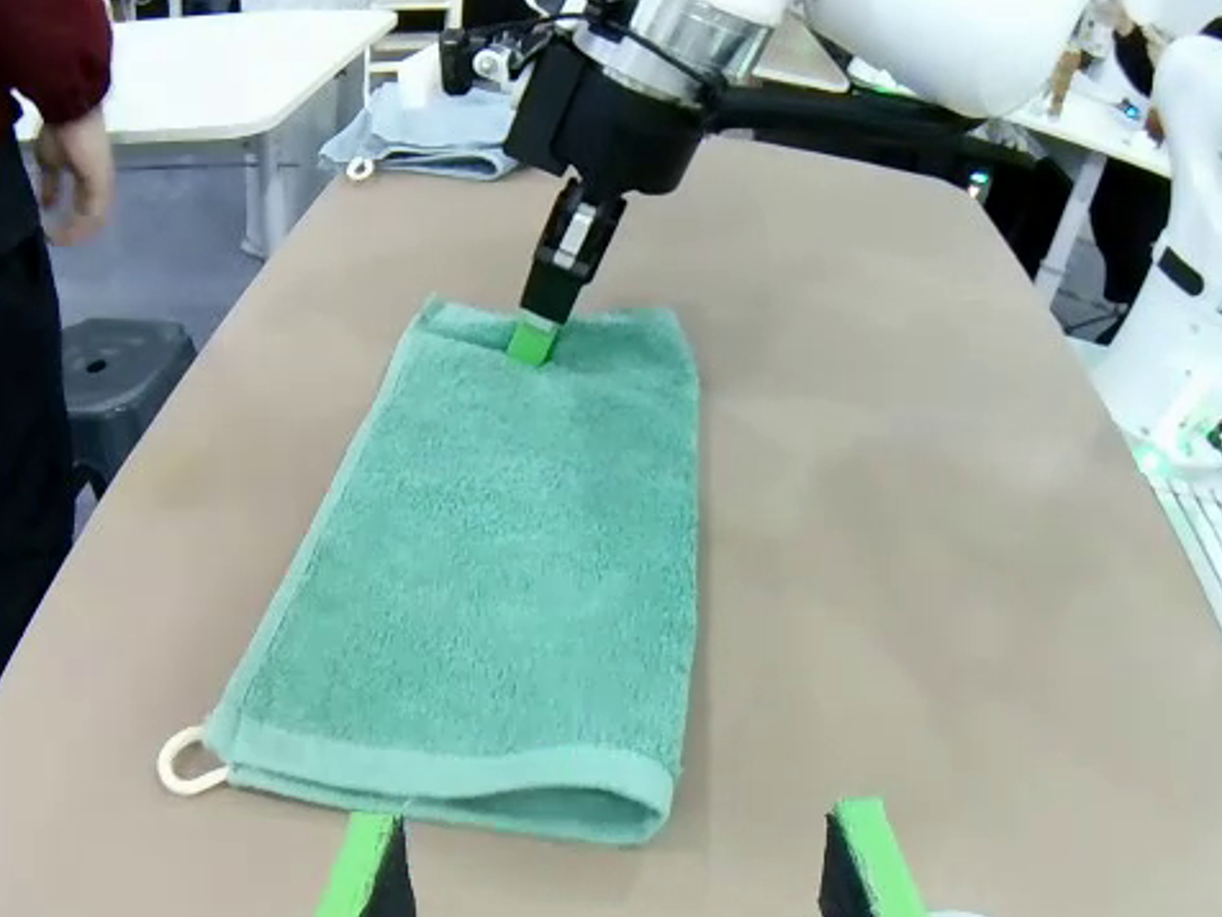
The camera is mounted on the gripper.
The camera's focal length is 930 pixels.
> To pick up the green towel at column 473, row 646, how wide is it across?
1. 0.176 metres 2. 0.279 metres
1
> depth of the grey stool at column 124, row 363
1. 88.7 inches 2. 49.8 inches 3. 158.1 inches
2
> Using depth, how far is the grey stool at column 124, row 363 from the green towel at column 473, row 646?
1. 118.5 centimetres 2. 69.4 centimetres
1
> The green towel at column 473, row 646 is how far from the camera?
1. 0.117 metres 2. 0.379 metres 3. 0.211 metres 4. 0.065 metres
2
